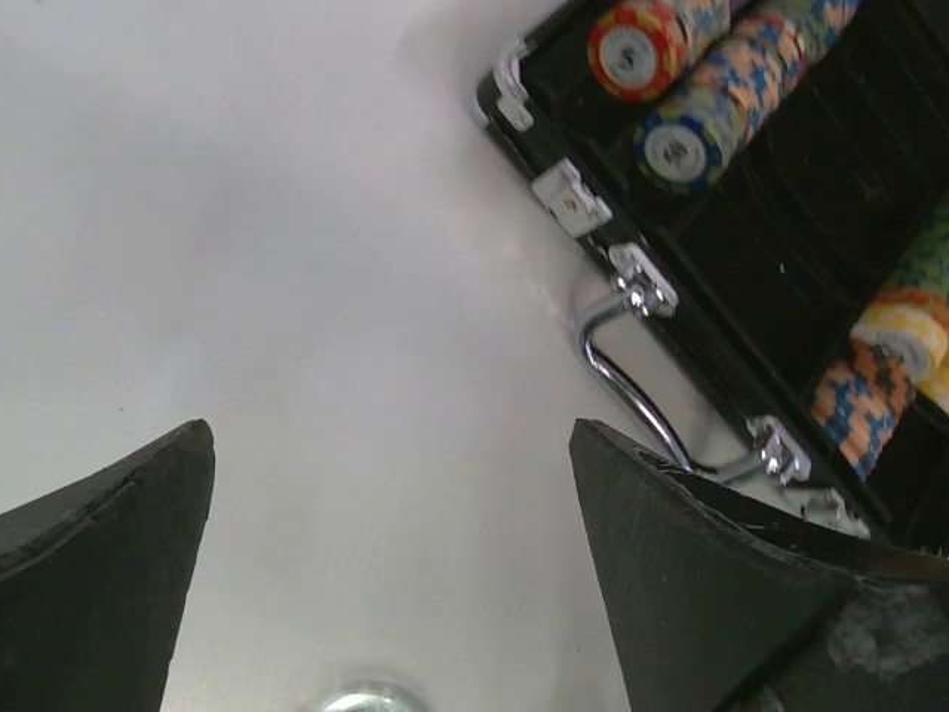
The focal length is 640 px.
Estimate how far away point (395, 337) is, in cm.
24.8
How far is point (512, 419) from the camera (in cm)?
26.1
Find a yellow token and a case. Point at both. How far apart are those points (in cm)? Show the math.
Yellow token: pixel (896, 327), depth ≈ 28.9 cm
Case: pixel (748, 266), depth ≈ 30.2 cm
Gap across the image ≈ 6.8 cm
Depth gap = 30.2 - 28.9 = 1.3 cm
Total distance = sqrt(gap across the image^2 + depth gap^2) = sqrt(6.8^2 + 1.3^2) = 6.9 cm
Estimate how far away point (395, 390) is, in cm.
24.5
